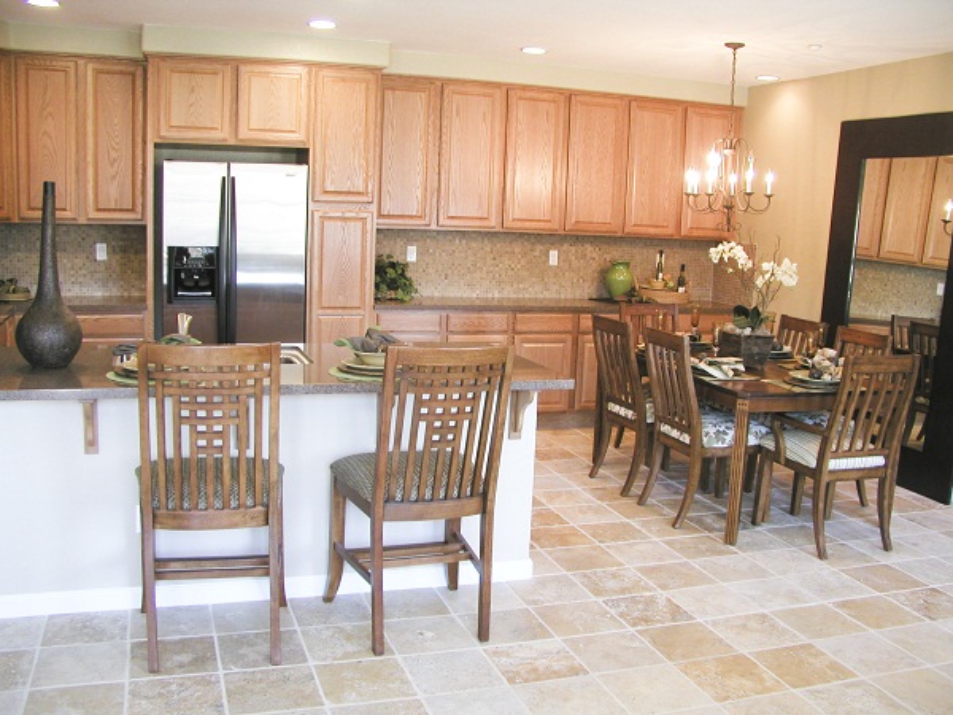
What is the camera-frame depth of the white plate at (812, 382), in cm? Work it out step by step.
Opposite edges: (789, 372), (838, 384)
True size across the view ≈ 24.1 cm
Apparent size = √((838 − 789)² + (384 − 372)²) = 50 px
Focal length ≈ 960 px
Depth = focal length × true size / apparent size = 960 × 24.1 / 50 = 462.7 cm
